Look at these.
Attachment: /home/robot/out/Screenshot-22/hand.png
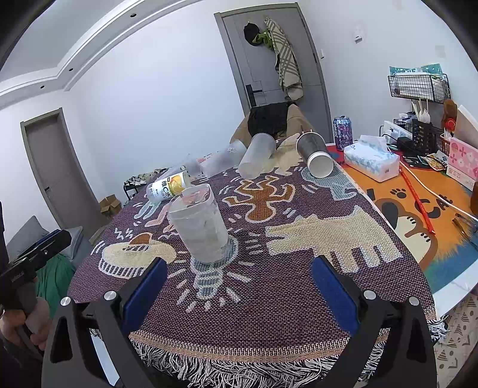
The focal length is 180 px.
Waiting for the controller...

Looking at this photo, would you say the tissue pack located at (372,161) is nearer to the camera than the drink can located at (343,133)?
Yes.
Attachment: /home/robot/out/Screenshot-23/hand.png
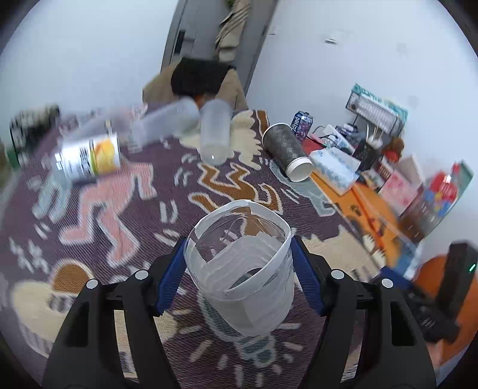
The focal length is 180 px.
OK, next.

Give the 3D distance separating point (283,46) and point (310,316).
66.5 inches.
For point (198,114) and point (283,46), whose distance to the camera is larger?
Point (283,46).
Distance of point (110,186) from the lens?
9.5 inches.
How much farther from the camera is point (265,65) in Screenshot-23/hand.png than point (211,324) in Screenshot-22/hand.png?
47.7 inches.
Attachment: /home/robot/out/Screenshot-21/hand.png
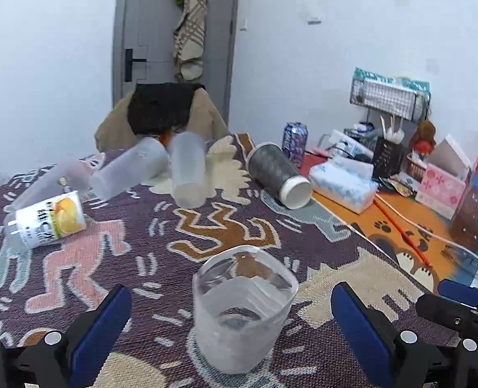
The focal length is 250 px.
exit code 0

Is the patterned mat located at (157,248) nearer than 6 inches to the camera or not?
No.
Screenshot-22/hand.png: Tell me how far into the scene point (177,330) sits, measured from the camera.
6.9 inches.
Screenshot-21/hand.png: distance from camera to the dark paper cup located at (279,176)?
17.3 inches.
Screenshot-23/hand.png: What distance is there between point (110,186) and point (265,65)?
66.5 inches.
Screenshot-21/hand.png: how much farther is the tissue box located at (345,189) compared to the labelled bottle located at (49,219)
8.0 inches.
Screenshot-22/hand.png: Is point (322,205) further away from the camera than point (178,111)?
No.
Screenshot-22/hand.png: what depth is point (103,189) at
89.2 inches.
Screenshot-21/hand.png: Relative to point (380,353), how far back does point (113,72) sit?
51.8 inches.
